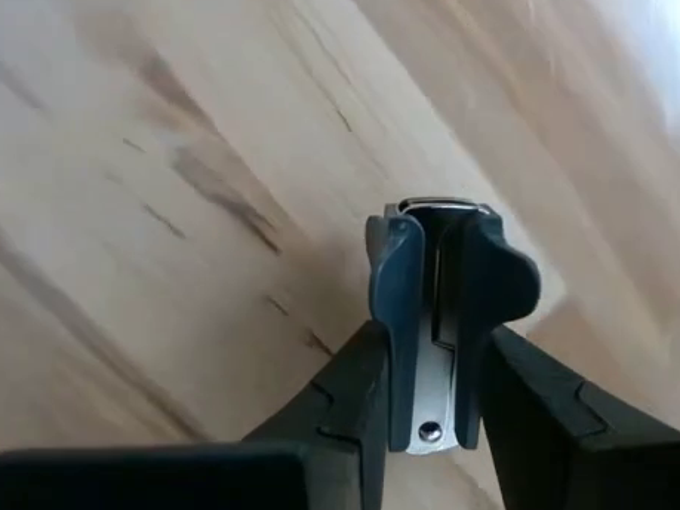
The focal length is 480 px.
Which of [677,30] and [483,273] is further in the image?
[677,30]

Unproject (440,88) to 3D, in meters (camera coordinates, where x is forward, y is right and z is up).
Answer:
(0.116, 0.025, 0.041)

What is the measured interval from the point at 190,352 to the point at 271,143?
0.165ft

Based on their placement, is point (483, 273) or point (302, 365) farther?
point (302, 365)

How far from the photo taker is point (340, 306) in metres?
0.114

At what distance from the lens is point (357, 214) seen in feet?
0.375

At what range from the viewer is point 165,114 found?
0.361ft

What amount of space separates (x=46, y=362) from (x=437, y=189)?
94mm

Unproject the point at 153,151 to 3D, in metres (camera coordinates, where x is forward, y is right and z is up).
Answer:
(0.110, -0.040, 0.022)

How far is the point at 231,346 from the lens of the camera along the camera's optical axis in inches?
4.38

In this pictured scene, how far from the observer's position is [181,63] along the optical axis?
11.0 centimetres

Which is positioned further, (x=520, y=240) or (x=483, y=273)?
(x=520, y=240)

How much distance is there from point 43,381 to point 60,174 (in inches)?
1.72

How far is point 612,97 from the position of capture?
12.1cm

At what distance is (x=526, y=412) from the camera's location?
0.070m

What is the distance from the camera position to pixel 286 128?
0.370 ft

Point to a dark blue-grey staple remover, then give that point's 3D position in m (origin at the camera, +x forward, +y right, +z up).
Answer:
(439, 304), at (0.091, 0.019, -0.009)

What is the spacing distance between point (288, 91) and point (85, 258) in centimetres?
5.7
